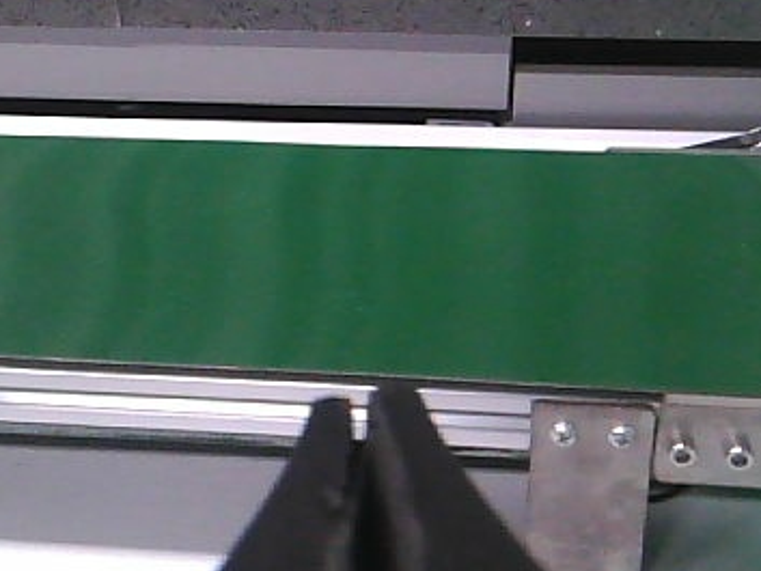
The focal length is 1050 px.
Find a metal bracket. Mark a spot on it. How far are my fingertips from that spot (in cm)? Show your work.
Where the fingertips would meet: pixel (376, 473), depth ≈ 11.7 cm
Metal bracket: pixel (589, 479), depth ≈ 29.2 cm
Ahead = object depth - fingertip depth = 29.2 - 11.7 = 17.5 cm
Right of the fingertips ≈ 6.0 cm
Down from the fingertips ≈ 4.9 cm
Total distance = √(ahead² + right² + down²) = √(17.5² + 6.0² + 4.9²) = 19.1 cm
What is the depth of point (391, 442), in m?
0.099
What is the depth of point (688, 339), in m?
0.305
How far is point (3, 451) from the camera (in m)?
0.373
